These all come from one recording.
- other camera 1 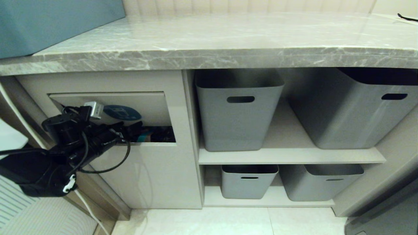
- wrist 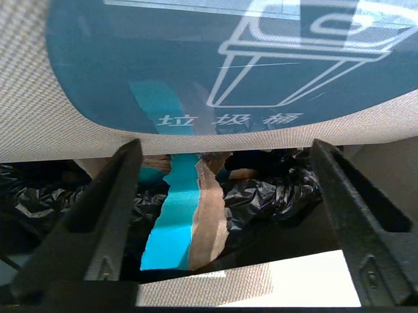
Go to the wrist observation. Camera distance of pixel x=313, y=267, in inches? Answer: 6.4 inches
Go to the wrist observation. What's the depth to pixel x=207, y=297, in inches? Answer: 5.5 inches
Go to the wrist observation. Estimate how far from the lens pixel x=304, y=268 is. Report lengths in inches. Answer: 6.3 inches
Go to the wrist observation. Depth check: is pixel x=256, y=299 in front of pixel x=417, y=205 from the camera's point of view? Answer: Yes
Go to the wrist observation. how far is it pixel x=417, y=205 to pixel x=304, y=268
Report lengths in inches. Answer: 5.8 inches
